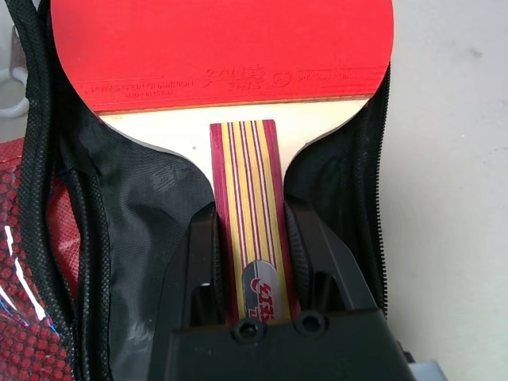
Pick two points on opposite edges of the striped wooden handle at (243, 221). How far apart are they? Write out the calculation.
Real span ≈ 2.1 cm
Endpoints: (221, 224), (283, 218)
Apparent span = √((283 - 221)² + (224 - 218)²) = 62 px
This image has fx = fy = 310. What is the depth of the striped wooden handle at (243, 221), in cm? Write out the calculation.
Distance = focal length × real span / apparent span = 310 × 2.1 / 62 = 10.5 cm
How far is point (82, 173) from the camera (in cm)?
12.8
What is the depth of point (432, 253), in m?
0.13
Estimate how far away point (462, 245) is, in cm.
13.3
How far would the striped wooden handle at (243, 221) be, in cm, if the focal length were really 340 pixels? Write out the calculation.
Distance = focal length × real span / apparent span = 340 × 2.1 / 62 = 11.5 cm
